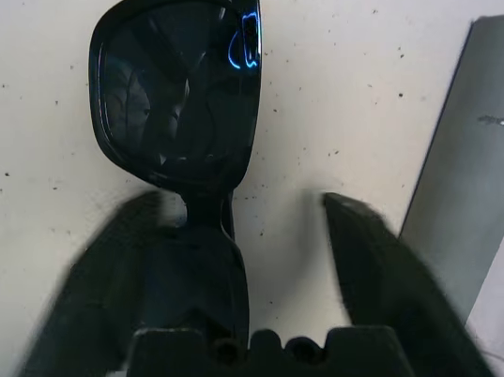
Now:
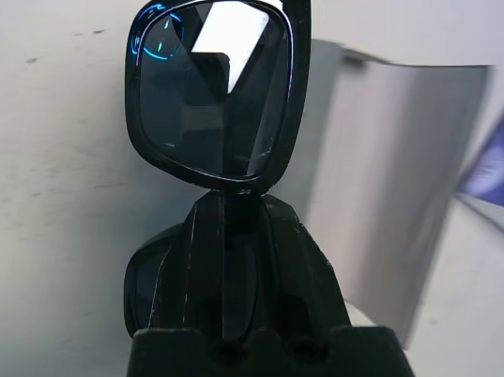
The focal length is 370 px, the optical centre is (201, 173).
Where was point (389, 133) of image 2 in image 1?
out of view
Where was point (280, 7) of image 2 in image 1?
moved
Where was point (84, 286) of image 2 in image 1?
hidden
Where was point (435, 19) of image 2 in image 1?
out of view
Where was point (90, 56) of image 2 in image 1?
hidden
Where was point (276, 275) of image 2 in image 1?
on the gripper
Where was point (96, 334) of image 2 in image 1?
hidden
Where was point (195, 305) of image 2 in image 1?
on the gripper
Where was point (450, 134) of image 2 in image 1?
out of view
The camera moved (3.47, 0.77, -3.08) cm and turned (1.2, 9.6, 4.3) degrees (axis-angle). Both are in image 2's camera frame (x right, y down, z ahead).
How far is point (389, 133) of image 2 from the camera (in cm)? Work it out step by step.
In image 1: out of view, so can't triangulate
Estimated depth ≈ 20.8 cm
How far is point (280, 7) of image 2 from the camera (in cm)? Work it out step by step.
In image 1: it moved, so can't triangulate
Estimated depth ≈ 10.1 cm
